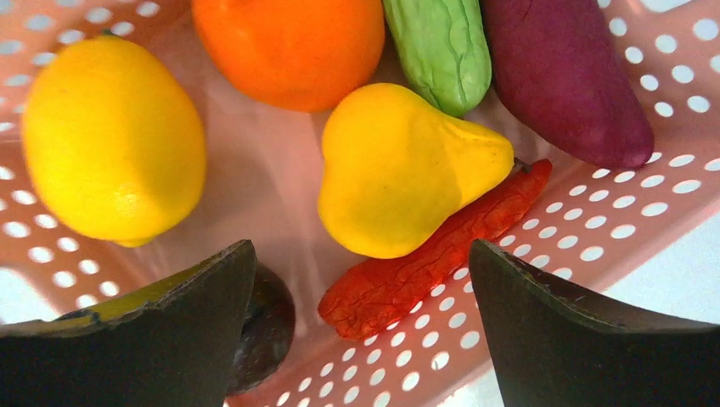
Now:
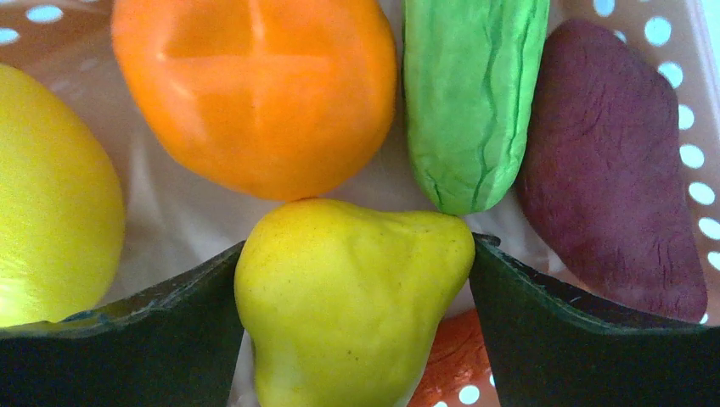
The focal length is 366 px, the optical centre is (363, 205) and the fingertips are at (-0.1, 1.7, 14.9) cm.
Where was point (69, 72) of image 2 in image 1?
[170, 46]
